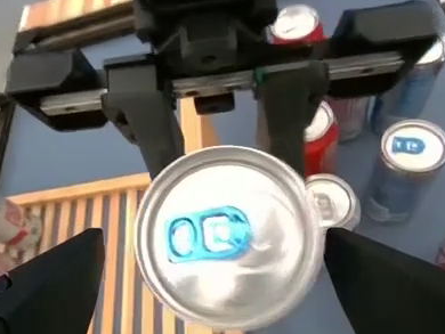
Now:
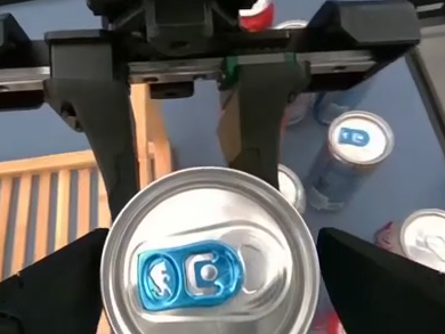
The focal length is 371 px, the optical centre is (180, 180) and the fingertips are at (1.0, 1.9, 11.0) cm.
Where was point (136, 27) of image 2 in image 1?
[175, 49]
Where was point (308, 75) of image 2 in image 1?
[328, 76]
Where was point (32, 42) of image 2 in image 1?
[96, 71]
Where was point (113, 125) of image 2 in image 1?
[157, 128]
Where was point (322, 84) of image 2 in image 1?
[356, 90]
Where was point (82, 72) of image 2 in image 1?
[132, 88]
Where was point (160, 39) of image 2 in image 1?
[193, 55]
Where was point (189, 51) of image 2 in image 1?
[220, 65]
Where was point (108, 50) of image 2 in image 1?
[153, 70]
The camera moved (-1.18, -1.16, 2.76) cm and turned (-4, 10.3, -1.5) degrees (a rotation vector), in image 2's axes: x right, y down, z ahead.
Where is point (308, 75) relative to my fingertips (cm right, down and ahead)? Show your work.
Same point in image 1: (328, 76)
Lens distortion: small
Corrected for the turn = (328, 76) rotated by (4, -10.3, 1.5) degrees = (260, 57)
Shift in x = 260 - 308 = -48 px
Pixels from centre = 260 - 180 = 80 px
Depth = (focal length · move right - pixels from centre · move ahead) / shift = (371 · (-1.18) - 80 · 2.76) / (-48) = (-437.78 - 220.8) / (-48) = -658.58 / (-48) = 13.7 cm
Right of the camera = (x - centre x) · depth / focal length = (308 - 180) · 13.7 / 371 = 4.7 cm
Down from the camera = (y - centre y) · depth / focal length = (75 - 180) · 13.7 / 371 = -3.9 cm
From the fingertips = (right, down, depth) - fingertips = (4.7, -3.9, 13.7) - (1.0, 1.9, 11.0) = (3.7, -5.8, 2.7) cm
Would closing now pinch that exact spot? no
